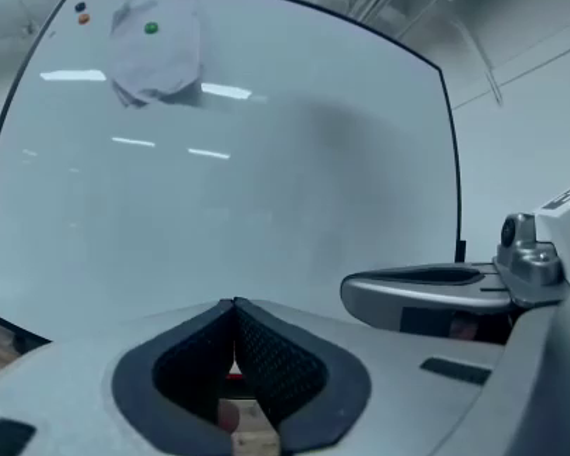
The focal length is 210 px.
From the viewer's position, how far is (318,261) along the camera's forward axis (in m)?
0.418

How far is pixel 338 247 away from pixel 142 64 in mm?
528

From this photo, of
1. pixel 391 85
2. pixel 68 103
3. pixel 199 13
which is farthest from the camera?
pixel 391 85

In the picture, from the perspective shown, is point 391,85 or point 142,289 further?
point 391,85

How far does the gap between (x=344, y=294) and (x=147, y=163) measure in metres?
0.342

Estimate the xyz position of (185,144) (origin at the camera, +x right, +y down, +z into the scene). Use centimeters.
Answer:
(-16.8, -14.4, 31.8)

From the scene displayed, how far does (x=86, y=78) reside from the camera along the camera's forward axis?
0.757 ft

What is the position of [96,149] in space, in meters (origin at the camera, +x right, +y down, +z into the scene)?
(-0.323, -0.131, 0.258)

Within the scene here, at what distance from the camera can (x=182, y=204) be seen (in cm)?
32.3

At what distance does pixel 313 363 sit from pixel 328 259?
1.222 ft

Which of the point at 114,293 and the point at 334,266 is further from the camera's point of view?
the point at 334,266

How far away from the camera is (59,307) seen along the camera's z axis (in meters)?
0.247

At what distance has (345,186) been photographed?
0.434 m

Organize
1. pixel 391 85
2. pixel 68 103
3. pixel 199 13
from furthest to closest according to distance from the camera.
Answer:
1. pixel 391 85
2. pixel 199 13
3. pixel 68 103

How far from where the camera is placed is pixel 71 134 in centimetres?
23.5

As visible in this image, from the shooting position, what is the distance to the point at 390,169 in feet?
1.576

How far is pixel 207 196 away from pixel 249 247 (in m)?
0.114

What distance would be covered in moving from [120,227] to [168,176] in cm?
12.2

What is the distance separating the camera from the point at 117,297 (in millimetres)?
290

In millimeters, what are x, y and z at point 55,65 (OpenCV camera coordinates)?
(-461, -336, 194)

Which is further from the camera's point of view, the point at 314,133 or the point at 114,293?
the point at 314,133

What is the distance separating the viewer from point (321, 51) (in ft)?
1.356

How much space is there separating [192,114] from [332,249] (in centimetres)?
36.8
